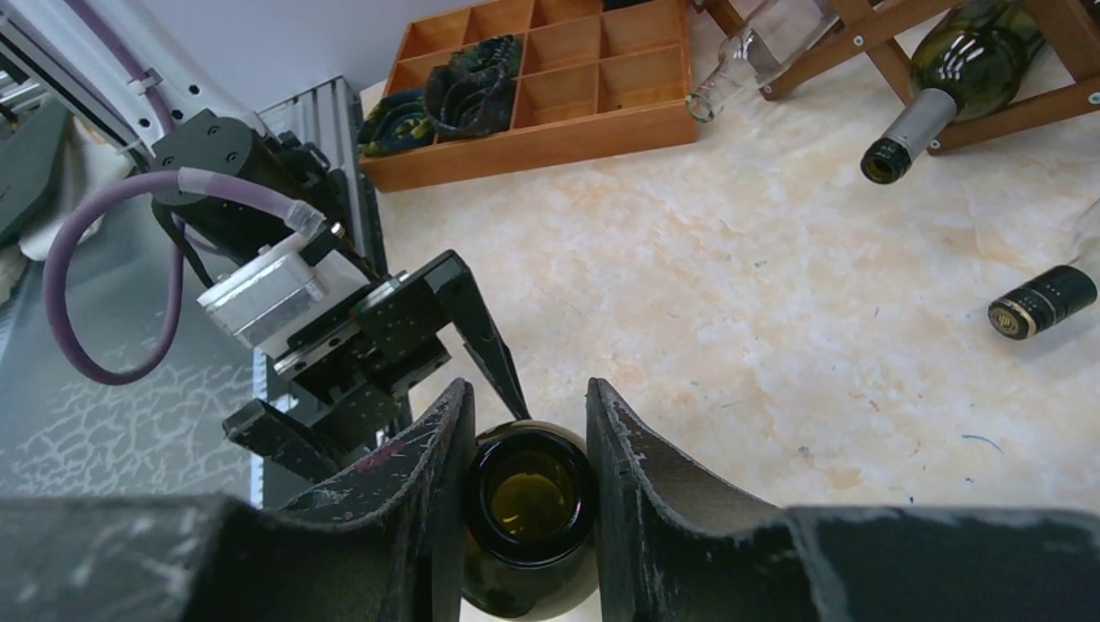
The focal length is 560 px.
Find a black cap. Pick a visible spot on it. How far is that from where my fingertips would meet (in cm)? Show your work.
Where the fingertips would meet: at (535, 392), depth ~ 14.9 cm
Black cap: at (1056, 294), depth ~ 33.1 cm
Ahead = object depth - fingertip depth = 33.1 - 14.9 = 18.2 cm
Right of the fingertips ~ 30.6 cm
Down from the fingertips ~ -3.2 cm
Distance = sqrt(ahead**2 + right**2 + down**2) = sqrt(18.2**2 + 30.6**2 + (-3.2)**2) = 35.7 cm
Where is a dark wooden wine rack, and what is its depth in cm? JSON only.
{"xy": [868, 29], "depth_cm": 42.0}
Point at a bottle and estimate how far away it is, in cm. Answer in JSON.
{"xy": [528, 486], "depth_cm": 11.2}
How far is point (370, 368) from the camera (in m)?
0.32
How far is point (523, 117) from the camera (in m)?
0.58
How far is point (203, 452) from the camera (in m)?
0.50
